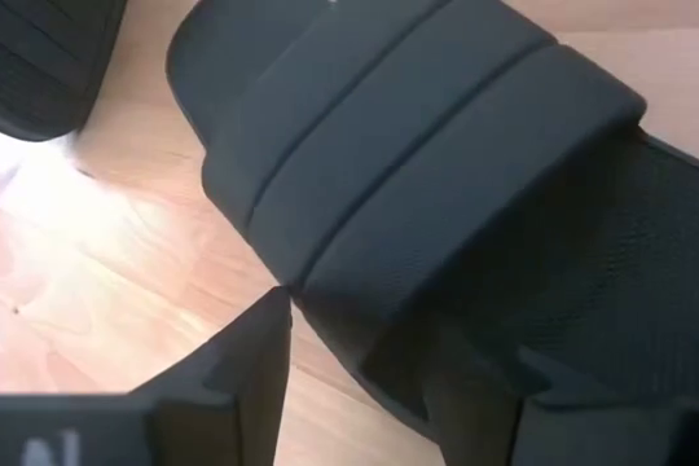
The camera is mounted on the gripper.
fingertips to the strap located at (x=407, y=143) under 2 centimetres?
nope

